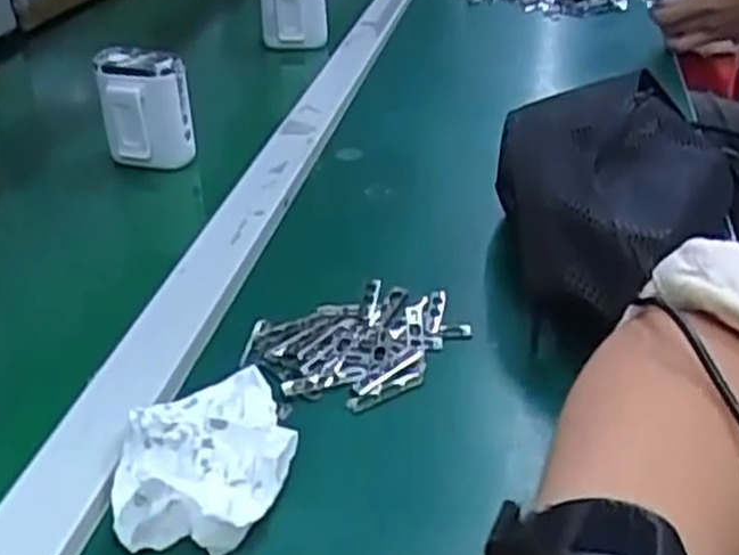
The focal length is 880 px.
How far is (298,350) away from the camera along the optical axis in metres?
0.47

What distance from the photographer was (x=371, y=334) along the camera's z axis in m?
0.47

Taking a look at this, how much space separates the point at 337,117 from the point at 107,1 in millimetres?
429

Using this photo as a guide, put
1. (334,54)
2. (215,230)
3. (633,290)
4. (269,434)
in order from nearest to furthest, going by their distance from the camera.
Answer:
(269,434) < (633,290) < (215,230) < (334,54)

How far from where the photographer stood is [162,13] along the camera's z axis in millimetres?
1009

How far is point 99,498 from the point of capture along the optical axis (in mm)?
380

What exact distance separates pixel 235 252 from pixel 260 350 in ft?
0.37

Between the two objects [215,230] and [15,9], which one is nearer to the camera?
[215,230]

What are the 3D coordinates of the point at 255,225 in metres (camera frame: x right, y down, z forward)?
(-0.077, -0.035, 0.591)

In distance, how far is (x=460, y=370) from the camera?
1.492 feet

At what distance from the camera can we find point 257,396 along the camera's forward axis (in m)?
0.42

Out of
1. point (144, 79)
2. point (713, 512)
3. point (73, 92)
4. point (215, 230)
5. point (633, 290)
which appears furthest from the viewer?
point (73, 92)

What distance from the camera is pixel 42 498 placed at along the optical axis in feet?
1.24

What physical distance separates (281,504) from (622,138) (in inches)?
11.85

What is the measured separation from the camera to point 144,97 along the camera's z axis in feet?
2.15

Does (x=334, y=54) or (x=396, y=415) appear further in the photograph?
(x=334, y=54)

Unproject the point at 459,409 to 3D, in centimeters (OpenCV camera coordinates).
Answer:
(4.5, 6.5, 43.5)

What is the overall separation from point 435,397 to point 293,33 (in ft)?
1.94

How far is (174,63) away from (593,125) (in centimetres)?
31.1

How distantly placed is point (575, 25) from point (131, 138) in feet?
1.82

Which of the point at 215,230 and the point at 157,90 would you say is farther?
the point at 157,90

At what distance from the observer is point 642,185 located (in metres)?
0.50

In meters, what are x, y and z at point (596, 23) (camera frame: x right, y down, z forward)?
(0.259, -0.291, 1.002)
